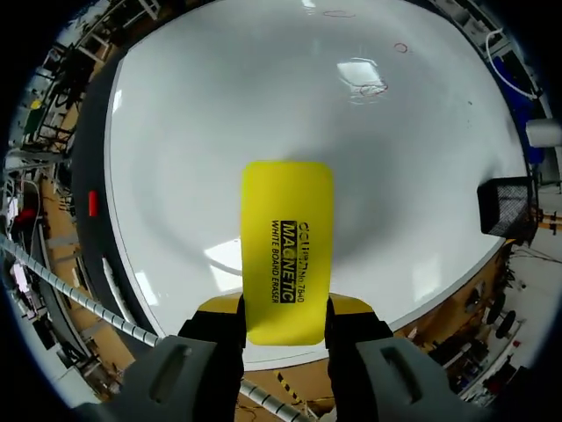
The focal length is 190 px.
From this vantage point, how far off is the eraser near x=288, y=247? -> Its depth is about 8.7 centimeters.
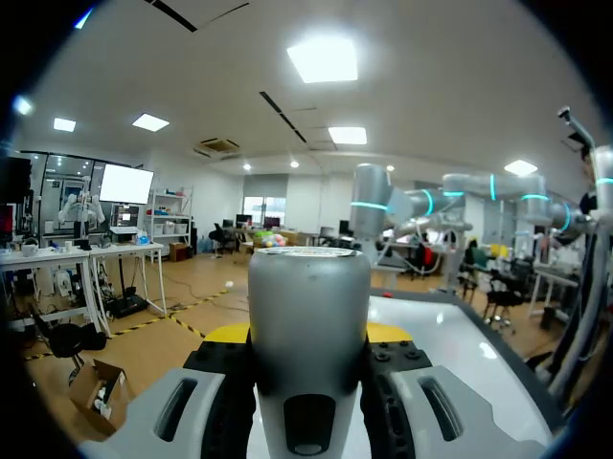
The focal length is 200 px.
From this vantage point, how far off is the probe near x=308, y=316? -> Its depth is about 6.8 centimeters.
